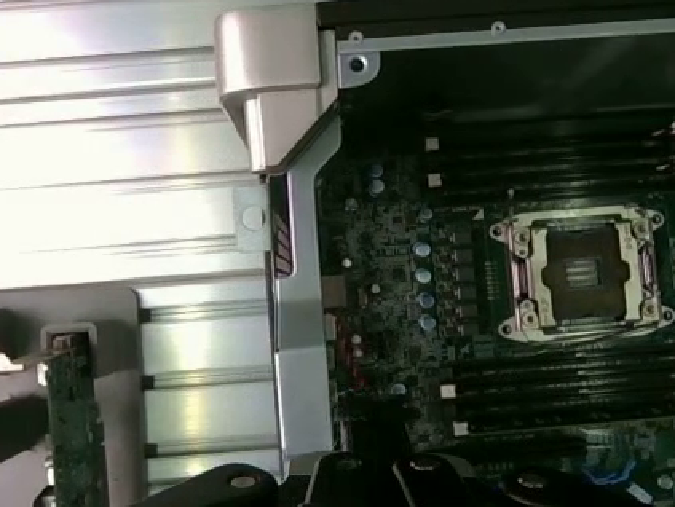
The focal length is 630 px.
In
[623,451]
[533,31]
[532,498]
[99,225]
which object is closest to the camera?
[532,498]

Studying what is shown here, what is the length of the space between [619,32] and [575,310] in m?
0.180

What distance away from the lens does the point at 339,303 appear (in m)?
0.326

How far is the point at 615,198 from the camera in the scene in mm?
362

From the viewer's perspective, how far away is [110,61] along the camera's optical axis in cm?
38.7

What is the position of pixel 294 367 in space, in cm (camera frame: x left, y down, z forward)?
(1.4, 3.8, 20.9)

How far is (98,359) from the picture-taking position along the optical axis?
1.093 ft

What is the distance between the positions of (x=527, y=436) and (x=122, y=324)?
242 mm

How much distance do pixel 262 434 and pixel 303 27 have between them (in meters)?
0.245

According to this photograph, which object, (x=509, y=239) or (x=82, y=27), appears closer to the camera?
(x=509, y=239)

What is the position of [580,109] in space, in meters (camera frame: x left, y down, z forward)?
(-0.138, -0.083, 0.355)

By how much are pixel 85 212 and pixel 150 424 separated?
5.27 inches

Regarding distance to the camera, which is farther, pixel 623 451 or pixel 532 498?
pixel 623 451

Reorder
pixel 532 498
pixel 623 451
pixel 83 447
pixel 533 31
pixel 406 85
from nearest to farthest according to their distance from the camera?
pixel 532 498
pixel 533 31
pixel 406 85
pixel 83 447
pixel 623 451

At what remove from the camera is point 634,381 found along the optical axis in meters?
0.355

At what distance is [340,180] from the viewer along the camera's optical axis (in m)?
0.362

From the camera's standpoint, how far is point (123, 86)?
1.266 ft

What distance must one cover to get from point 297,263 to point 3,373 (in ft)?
0.763

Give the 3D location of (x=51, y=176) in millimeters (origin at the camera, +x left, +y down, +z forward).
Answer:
(175, -48, 383)

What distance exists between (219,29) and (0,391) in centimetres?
26.9

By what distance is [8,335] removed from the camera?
0.366 metres

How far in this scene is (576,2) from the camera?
0.217 metres

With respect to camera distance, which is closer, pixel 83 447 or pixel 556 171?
pixel 83 447
